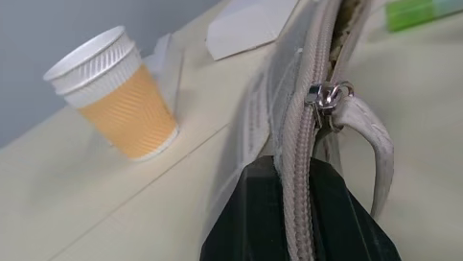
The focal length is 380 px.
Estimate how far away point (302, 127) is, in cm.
7.9
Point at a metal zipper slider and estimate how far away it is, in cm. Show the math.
Pixel: (323, 97)
Edge pixels: (318, 128), (333, 83)
Apparent span = √((333 - 318)² + (128 - 83)²) = 47 px
True span ≈ 1.0 cm
Distance from the camera = focal length × true span / apparent span = 380 × 1.0 / 47 = 8.1 cm
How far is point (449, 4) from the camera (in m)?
0.28
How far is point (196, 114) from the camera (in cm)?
35.5
